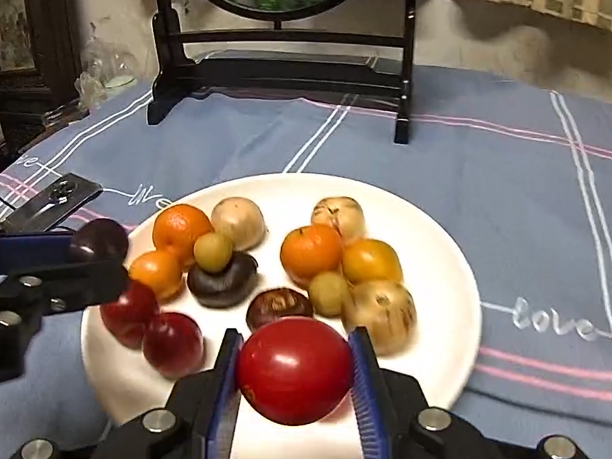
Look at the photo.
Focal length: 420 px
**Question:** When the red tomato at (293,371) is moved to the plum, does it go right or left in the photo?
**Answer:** Left.

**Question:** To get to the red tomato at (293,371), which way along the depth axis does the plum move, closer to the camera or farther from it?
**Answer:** Closer.

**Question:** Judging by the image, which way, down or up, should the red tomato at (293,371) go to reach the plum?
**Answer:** Up.

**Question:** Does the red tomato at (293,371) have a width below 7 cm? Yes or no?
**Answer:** Yes.

